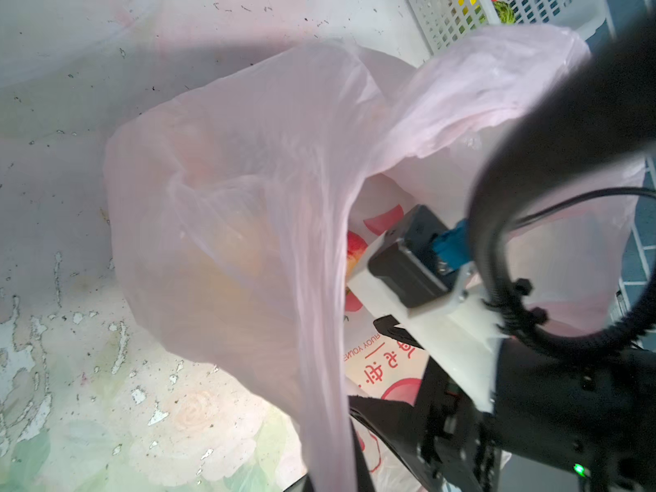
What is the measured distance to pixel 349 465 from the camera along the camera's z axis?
0.07 m

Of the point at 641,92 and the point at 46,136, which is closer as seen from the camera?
the point at 641,92

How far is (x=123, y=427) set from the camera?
0.24m

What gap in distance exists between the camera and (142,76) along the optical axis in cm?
27.4

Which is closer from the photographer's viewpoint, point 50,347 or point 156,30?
point 50,347

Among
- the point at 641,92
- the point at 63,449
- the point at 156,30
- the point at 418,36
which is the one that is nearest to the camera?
the point at 641,92

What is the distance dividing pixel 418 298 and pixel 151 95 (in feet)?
1.00

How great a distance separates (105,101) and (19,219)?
0.12 meters

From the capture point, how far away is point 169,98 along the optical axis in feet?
0.92

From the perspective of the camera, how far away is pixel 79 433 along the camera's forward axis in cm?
22.5

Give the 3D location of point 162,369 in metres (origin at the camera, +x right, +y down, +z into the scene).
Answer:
(-0.150, 0.105, 0.251)

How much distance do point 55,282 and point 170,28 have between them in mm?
244

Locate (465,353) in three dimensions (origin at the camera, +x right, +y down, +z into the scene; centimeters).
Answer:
(5.7, 4.2, 11.0)

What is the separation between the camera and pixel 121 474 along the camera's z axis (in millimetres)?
231

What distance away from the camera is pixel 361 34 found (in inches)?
14.61

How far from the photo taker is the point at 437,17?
37.0 centimetres

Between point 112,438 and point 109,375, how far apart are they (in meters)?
0.05
